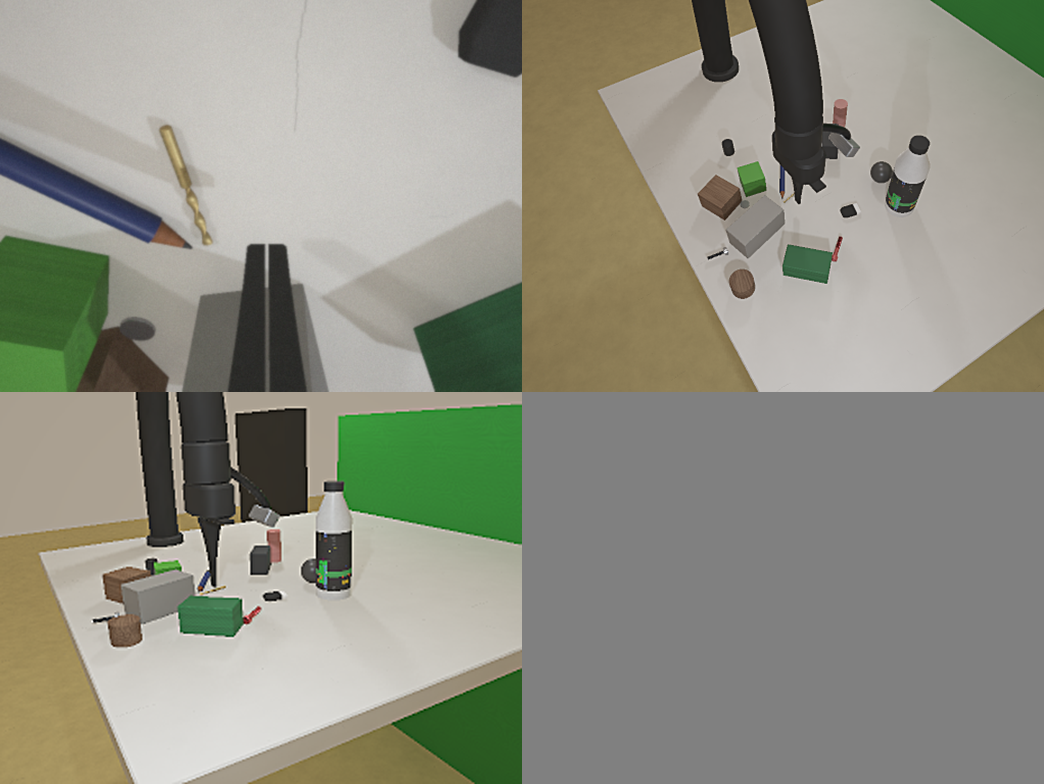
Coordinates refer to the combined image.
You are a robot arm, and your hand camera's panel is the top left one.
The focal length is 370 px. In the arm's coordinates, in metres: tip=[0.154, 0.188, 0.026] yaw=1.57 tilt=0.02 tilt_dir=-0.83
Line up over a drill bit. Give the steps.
Drill bit: at (184, 179)
Spot straight below the gripper: (267, 211)
Offset right in the image ≈ -0.029 m
Offset up in the image ≈ 0.017 m
Image right, in the arm's axes = (cos(yaw), sin(yaw)) = (cos(1.57), sin(1.57)) = (0.001, 1.000)
Image up, in the arm's axes = (-sin(yaw), cos(yaw)) = (-1.000, 0.001)
Move = offset right × image right + offset up × image up = -0.029 × (0.001, 1.000) + 0.017 × (-1.000, 0.001) = (-0.017, -0.029) m
Goal = tip + move = (0.154, 0.188) + (-0.017, -0.029) = (0.137, 0.159) m
Length of the move = √((-0.017)² + (-0.029)²) = 0.034 m
Already lined up (within 0.02 m)? 0.034 ≥ 0.02, so no
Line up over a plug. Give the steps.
Plug: at (505, 20)
Spot straight below the gripper: (267, 211)
Offset right in the image ≈ 0.060 m
Offset up in the image ≈ 0.070 m
Image right, in the arm's axes = (cos(yaw), sin(yaw)) = (cos(1.57), sin(1.57)) = (0.001, 1.000)
Image up, in the arm's axes = (-sin(yaw), cos(yaw)) = (-1.000, 0.001)
Move = offset right × image right + offset up × image up = 0.060 × (0.001, 1.000) + 0.070 × (-1.000, 0.001) = (-0.070, 0.060) m
Goal = tip + move = (0.154, 0.188) + (-0.070, 0.060) = (0.084, 0.248) m
Length of the move = √((-0.070)² + 0.060²) = 0.092 m
Already lined up (within 0.02 m)? 0.092 ≥ 0.02, so no
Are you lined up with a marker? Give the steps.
Marker: at (67, 188)
Spot straight below the gripper: (267, 211)
Offset right in the image ≈ -0.068 m
Offset up in the image ≈ 0.017 m
Image right, in the arm's axes = (cos(yaw), sin(yaw)) = (cos(1.57), sin(1.57)) = (0.001, 1.000)
Image up, in the arm's axes = (-sin(yaw), cos(yaw)) = (-1.000, 0.001)
Move = offset right × image right + offset up × image up = -0.068 × (0.001, 1.000) + 0.017 × (-1.000, 0.001) = (-0.017, -0.068) m
Goal = tip + move = (0.154, 0.188) + (-0.017, -0.068) = (0.137, 0.120) m
Length of the move = √((-0.017)² + (-0.068)²) = 0.070 m
Lined up (within 0.02 m)? 0.070 ≥ 0.02, so no
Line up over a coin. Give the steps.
Coin: at (137, 328)
Spot straight below the gripper: (267, 211)
Offset right in the image ≈ -0.065 m
Offset up in the image ≈ -0.076 m
Image right, in the arm's axes = (cos(yaw), sin(yaw)) = (cos(1.57), sin(1.57)) = (0.001, 1.000)
Image up, in the arm's axes = (-sin(yaw), cos(yaw)) = (-1.000, 0.001)
Move = offset right × image right + offset up × image up = -0.065 × (0.001, 1.000) + (-0.076) × (-1.000, 0.001) = (0.076, -0.065) m
Goal = tip + move = (0.154, 0.188) + (0.076, -0.065) = (0.230, 0.123) m
Length of the move = √(0.076² + (-0.065)²) = 0.100 m
Already lined up (within 0.02 m)? 0.100 ≥ 0.02, so no
